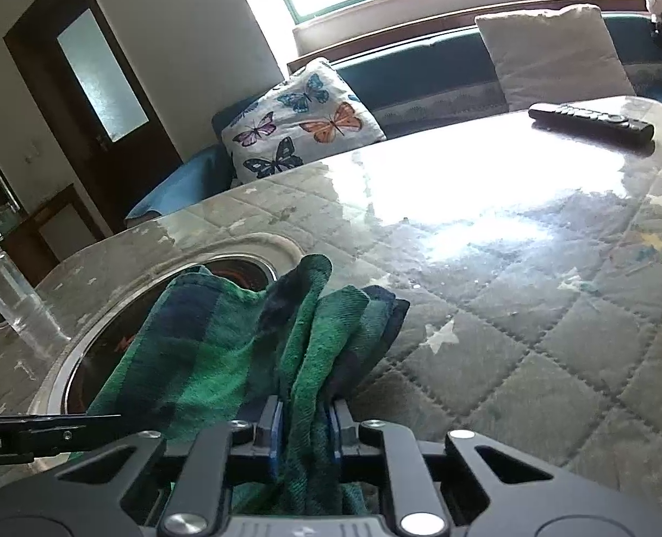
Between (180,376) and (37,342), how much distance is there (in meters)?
0.40

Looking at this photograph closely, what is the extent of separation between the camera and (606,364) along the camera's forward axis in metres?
0.15

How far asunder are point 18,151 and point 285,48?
2.16 meters

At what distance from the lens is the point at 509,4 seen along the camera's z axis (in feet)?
5.44

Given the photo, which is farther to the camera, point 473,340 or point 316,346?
point 473,340

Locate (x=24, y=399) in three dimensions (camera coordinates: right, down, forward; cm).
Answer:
(-32.1, 13.0, 32.0)

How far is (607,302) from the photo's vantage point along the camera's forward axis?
177 millimetres

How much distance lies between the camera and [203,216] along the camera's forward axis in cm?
55.0

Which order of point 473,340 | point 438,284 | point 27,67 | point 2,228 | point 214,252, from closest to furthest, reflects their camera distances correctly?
point 473,340 → point 438,284 → point 214,252 → point 27,67 → point 2,228

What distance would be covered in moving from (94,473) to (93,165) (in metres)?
3.06

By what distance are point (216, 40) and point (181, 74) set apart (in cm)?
27.7

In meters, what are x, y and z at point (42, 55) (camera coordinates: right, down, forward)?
(-1.997, -1.610, 2.062)

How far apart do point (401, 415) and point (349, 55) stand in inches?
87.41

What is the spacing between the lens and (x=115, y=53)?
6.150ft

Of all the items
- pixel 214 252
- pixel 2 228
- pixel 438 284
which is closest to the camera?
pixel 438 284

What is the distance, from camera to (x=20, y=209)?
264.5cm

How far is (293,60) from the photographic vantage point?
2098 millimetres

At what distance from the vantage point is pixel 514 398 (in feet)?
0.52

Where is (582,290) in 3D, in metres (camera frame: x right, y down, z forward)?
(0.138, 0.009, 0.191)

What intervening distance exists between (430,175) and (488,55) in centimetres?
150.7

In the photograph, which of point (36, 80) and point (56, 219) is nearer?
point (36, 80)

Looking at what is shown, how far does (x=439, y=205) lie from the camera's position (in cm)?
32.4
